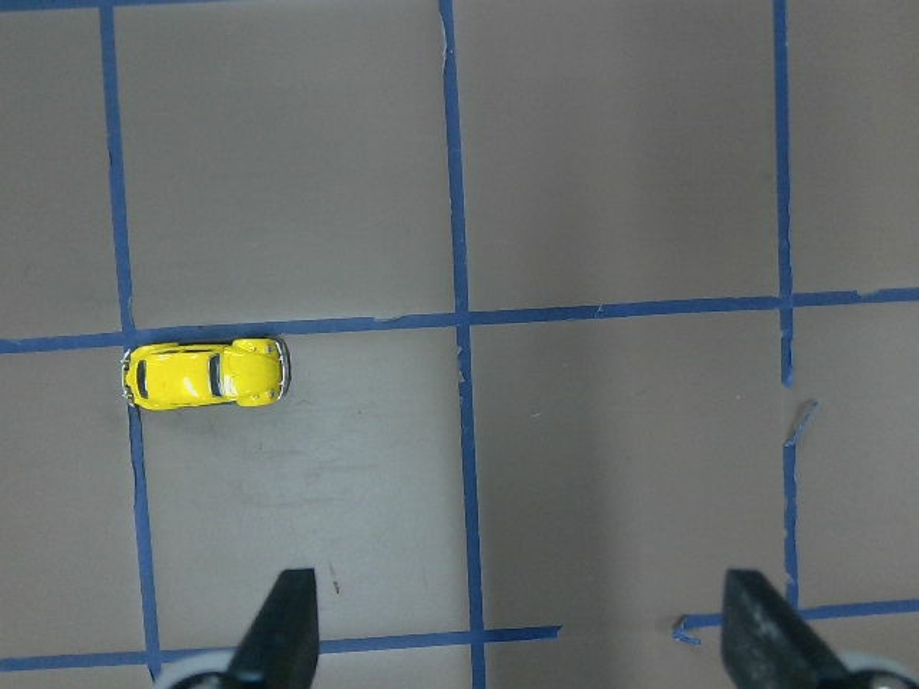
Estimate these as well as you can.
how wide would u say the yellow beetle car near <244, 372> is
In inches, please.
1.6 in

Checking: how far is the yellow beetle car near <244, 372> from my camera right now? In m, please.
0.459 m

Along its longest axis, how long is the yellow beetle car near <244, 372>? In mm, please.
114 mm

